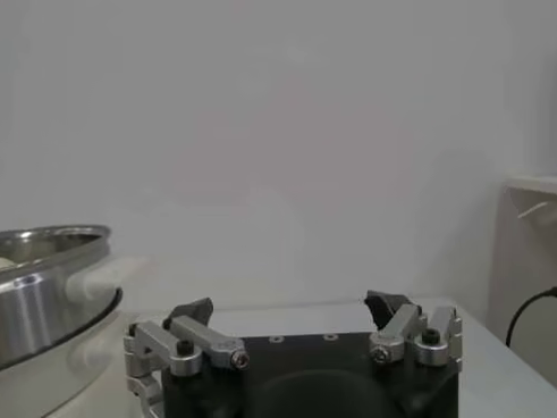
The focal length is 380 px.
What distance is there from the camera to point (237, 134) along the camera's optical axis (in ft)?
2.114

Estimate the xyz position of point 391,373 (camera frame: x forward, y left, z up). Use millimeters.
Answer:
(139, -42, -61)

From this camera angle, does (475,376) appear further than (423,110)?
No

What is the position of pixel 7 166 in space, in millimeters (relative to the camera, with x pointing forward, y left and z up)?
(635, 467, 73)

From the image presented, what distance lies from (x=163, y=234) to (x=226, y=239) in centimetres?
11.3

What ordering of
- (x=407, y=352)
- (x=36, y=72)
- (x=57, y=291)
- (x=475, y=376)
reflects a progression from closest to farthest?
1. (x=407, y=352)
2. (x=57, y=291)
3. (x=475, y=376)
4. (x=36, y=72)

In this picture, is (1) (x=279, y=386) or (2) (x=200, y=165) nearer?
(1) (x=279, y=386)

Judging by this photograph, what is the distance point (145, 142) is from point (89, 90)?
0.123 metres

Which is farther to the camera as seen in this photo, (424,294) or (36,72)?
(424,294)

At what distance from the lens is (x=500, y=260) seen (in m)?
0.708

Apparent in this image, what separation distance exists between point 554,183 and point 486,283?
0.234m

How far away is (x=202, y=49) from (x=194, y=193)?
0.240m

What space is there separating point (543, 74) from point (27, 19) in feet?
2.831

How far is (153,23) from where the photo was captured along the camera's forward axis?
60.5 cm

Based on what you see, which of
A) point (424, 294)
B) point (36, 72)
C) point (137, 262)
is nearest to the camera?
point (137, 262)

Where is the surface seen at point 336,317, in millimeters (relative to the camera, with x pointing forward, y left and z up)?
(656, -101, -189)

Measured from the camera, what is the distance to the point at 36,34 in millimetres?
600

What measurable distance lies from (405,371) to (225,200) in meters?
0.552

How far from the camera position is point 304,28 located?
61.6 cm

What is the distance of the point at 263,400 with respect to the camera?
0.404 ft

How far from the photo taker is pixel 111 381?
379 mm

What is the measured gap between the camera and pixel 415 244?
0.698 meters

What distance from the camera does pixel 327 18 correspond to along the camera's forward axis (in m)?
0.615
